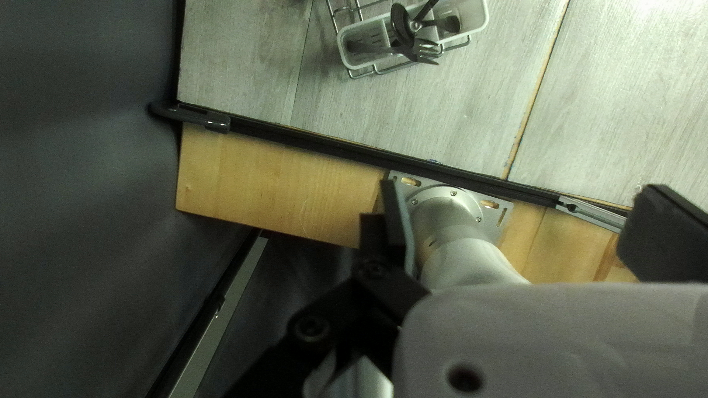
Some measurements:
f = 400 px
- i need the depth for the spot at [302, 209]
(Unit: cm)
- 59.1 cm.
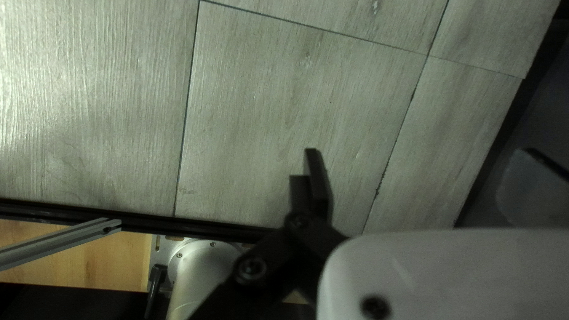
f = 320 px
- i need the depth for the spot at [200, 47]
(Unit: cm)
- 39.7 cm.
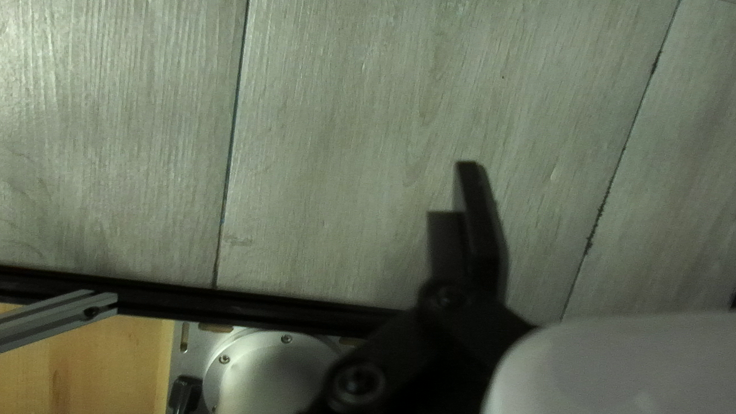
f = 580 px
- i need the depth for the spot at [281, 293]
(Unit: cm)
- 50.7 cm.
